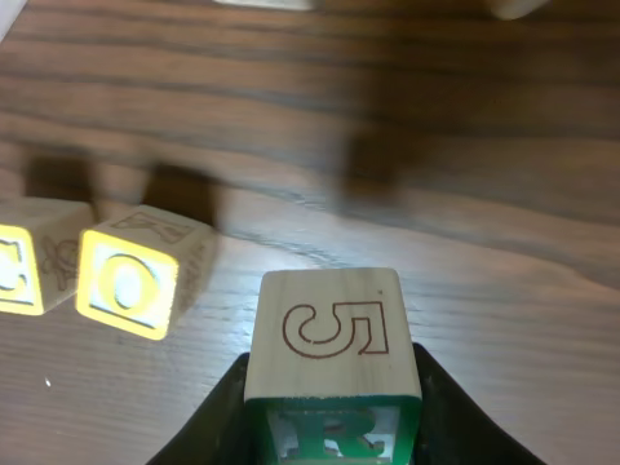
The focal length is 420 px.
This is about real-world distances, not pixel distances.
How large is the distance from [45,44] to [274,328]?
0.12 metres

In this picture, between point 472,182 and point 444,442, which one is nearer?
point 444,442

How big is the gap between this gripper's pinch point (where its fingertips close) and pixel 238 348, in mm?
74

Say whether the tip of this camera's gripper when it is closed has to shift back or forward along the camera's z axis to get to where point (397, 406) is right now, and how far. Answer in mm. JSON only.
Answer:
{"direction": "back", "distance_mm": 18}

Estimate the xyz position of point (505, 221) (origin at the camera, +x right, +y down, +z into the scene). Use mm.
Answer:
(62, -3, 131)

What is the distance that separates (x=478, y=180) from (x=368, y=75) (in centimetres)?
4.7

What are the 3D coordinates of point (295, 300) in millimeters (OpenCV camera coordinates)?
(-3, 15, 95)

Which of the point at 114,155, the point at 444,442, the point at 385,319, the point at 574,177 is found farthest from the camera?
the point at 114,155

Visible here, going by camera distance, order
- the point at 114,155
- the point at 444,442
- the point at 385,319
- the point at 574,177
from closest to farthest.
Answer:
the point at 444,442 < the point at 385,319 < the point at 574,177 < the point at 114,155

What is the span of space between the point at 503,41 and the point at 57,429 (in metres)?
0.23

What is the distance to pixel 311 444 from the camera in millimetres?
84

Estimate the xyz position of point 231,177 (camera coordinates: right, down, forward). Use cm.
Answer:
(-2.6, -1.8, 14.2)

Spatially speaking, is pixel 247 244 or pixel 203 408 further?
pixel 247 244

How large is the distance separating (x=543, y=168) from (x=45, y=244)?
0.15 metres

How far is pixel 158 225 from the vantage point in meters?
0.14

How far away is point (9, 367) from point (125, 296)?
4.08 inches

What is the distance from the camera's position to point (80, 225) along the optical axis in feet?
0.48

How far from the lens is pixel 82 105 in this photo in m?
0.14

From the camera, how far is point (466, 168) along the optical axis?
12.8 cm

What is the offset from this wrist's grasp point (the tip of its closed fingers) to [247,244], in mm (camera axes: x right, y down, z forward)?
(-24, -30, 54)

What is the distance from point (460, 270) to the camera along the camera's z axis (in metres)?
0.14

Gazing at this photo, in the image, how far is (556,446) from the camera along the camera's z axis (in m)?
0.15

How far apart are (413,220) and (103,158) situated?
10.9cm

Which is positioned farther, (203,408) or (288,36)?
(288,36)

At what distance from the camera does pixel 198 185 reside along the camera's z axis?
145 mm

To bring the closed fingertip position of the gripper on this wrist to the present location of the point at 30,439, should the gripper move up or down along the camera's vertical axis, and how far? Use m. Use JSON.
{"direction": "down", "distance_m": 0.062}

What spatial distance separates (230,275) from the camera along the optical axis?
0.15 metres
